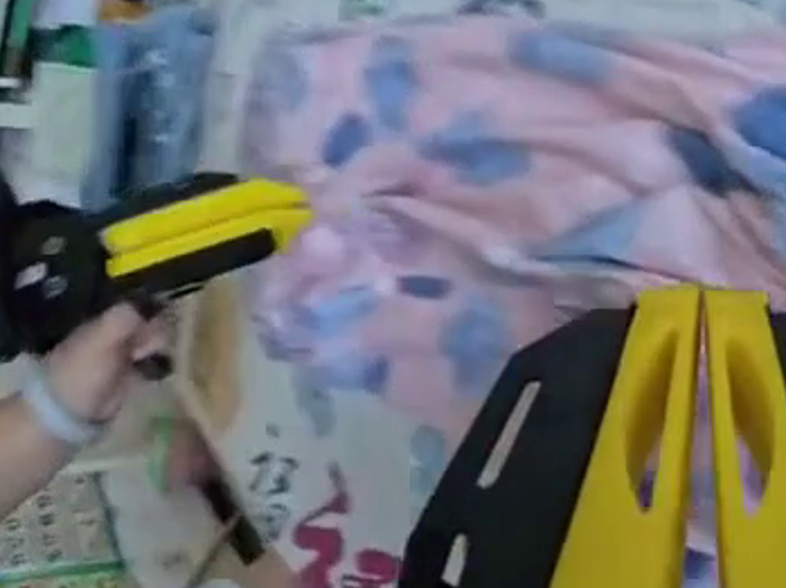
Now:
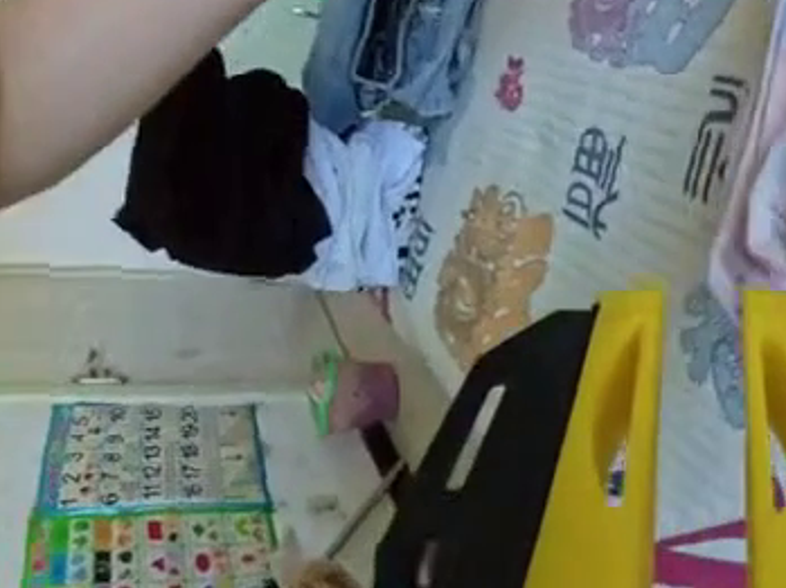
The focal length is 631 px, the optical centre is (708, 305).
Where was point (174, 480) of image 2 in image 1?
[36, 548]
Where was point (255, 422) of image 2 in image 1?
[101, 488]
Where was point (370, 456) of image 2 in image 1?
[210, 509]
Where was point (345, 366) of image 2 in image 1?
[177, 427]
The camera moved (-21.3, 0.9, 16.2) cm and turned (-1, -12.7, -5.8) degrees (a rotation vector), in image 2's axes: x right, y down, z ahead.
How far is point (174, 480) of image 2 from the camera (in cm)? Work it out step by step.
Same point in image 1: (36, 548)
Lens distortion: too large to triangulate
Depth ≈ 126.3 cm
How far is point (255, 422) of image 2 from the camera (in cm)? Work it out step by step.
Same point in image 1: (101, 488)
Lens distortion: too large to triangulate
Depth ≈ 157.7 cm
